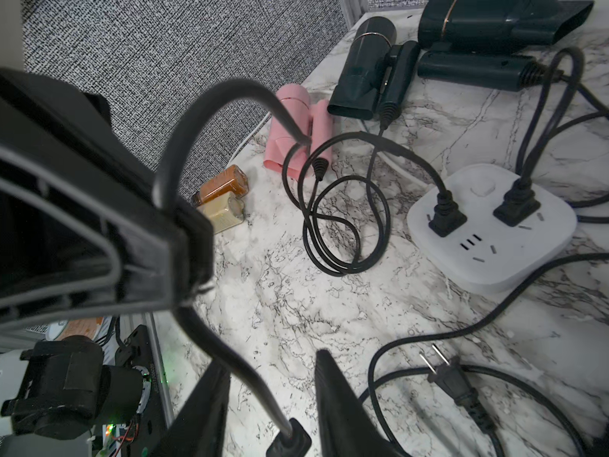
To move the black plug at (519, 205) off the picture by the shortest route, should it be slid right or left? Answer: Right.
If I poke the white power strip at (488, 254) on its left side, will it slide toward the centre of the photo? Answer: No.
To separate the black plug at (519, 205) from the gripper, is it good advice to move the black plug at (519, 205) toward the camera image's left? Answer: No.
